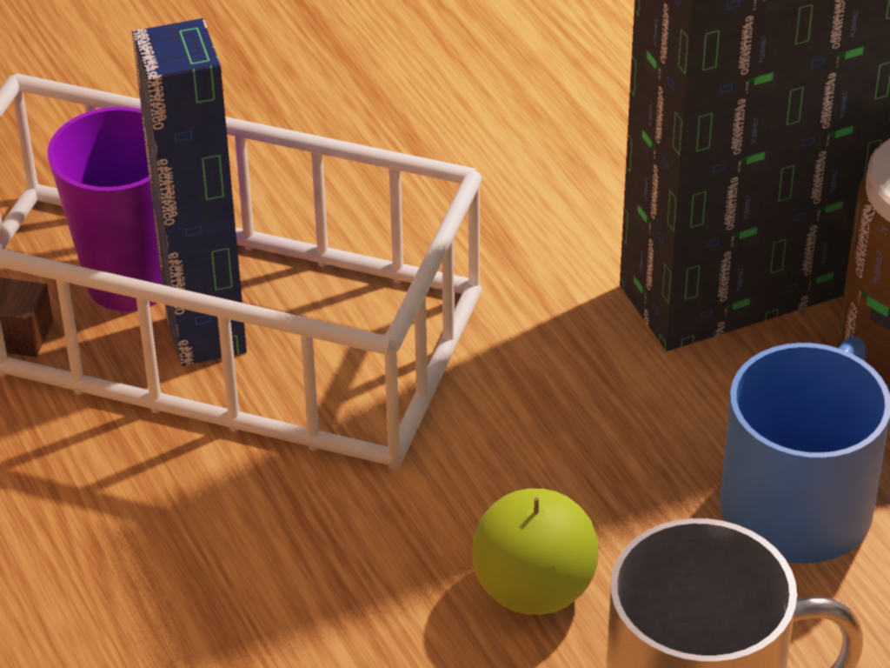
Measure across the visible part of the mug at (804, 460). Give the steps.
Real span ≈ 11.4 cm
Edges: (794, 562), (816, 344)
Apparent span = √((816 − 794)² + (562 − 344)²) = 219 px
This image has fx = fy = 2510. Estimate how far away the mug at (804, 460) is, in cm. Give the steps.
Distance from the camera = focal length × real span ÷ apparent span = 2510 × 11.4 ÷ 219 = 130.7 cm
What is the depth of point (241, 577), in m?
1.311
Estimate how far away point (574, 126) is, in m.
1.572
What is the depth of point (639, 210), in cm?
140.3
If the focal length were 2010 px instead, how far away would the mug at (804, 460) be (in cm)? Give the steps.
Distance from the camera = focal length × real span ÷ apparent span = 2010 × 11.4 ÷ 219 = 104.6 cm
